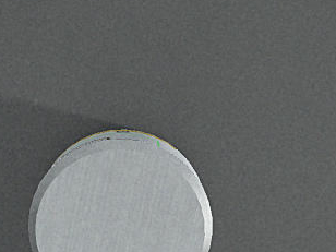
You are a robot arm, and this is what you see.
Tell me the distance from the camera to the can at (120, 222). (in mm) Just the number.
224

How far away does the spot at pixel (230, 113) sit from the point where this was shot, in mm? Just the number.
255

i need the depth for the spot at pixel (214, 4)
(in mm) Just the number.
246

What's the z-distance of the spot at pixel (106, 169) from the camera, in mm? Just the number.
220

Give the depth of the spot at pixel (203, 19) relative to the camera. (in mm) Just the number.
247

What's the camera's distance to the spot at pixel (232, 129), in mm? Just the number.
256

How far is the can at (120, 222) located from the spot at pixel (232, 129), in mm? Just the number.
76

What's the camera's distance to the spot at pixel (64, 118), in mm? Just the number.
250

